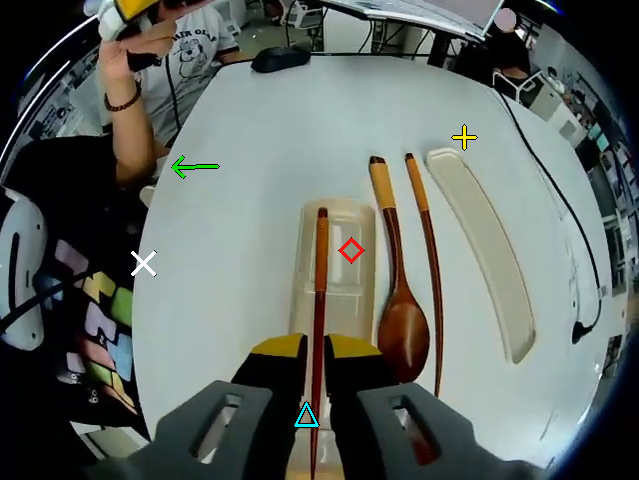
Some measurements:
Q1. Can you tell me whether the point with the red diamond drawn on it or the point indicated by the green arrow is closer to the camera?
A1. The point with the red diamond drawn on it

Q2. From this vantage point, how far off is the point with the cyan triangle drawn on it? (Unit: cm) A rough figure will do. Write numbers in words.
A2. Twelve centimetres

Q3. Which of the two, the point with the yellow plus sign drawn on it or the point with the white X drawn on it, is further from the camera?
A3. The point with the yellow plus sign drawn on it

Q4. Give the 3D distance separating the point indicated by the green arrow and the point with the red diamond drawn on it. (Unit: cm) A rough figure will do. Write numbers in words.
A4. Twenty-two centimetres

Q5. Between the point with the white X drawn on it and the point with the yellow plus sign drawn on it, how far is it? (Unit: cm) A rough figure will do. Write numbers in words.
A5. Forty centimetres

